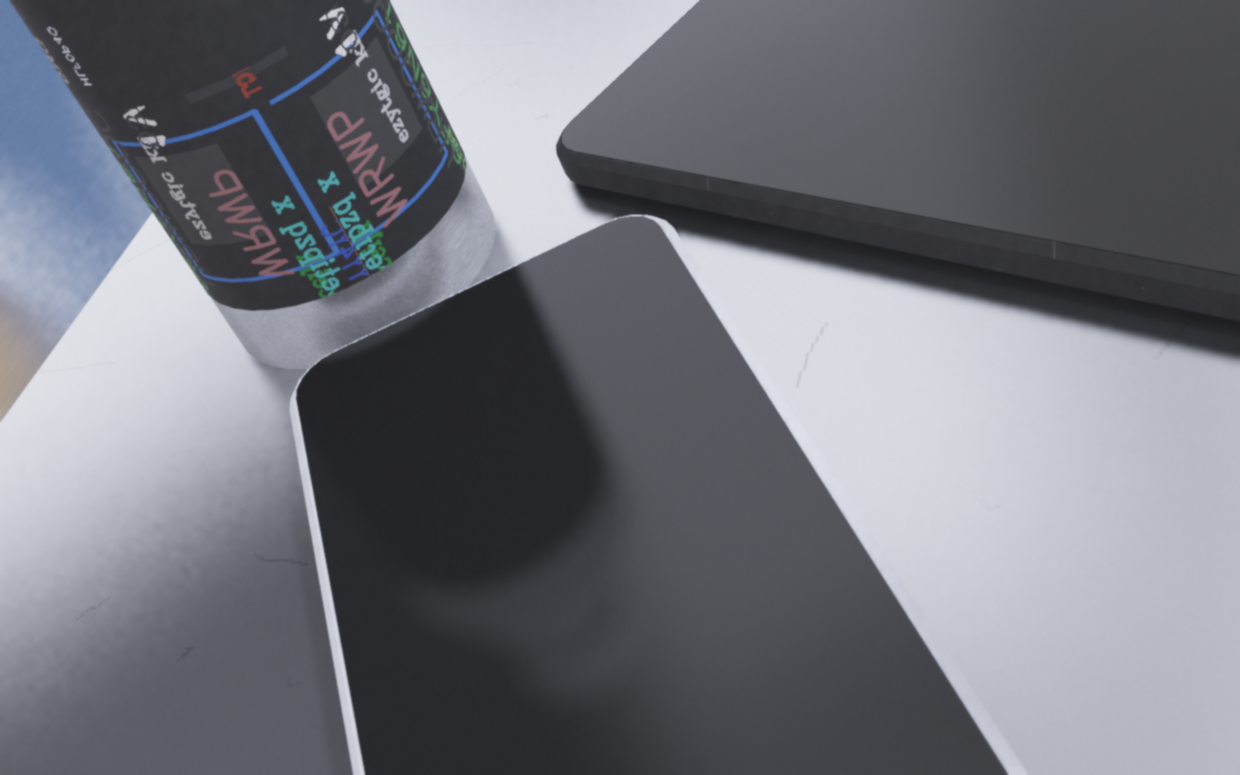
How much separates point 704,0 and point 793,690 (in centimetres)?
18.1

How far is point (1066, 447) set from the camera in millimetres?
198

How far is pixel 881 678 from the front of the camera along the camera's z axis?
0.171 m

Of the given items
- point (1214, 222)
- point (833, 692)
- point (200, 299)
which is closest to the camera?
point (833, 692)

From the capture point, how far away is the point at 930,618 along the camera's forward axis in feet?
0.608

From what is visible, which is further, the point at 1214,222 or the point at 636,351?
the point at 636,351

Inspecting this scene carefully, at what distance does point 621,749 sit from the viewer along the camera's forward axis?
176 mm

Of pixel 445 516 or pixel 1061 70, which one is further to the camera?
pixel 1061 70

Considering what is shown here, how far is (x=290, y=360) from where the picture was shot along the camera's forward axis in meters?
0.275

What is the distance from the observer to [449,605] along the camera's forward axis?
0.204 meters

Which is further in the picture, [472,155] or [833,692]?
[472,155]

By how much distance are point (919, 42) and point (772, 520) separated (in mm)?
116

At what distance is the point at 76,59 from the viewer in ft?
0.771

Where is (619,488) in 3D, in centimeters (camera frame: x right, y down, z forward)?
(0.0, 1.5, 21.0)

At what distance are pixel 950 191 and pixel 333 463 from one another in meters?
0.109

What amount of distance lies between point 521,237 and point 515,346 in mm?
45

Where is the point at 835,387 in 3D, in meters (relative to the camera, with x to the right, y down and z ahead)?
(0.033, 0.000, 0.222)

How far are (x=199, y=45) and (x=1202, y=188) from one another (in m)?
0.155

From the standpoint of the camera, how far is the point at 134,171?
0.253 meters

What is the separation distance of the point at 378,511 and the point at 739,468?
58 millimetres

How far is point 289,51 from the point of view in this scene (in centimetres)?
23.7

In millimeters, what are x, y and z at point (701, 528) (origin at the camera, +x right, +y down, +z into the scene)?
(11, 19, 199)

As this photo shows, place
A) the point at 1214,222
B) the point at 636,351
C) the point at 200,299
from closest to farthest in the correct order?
1. the point at 1214,222
2. the point at 636,351
3. the point at 200,299
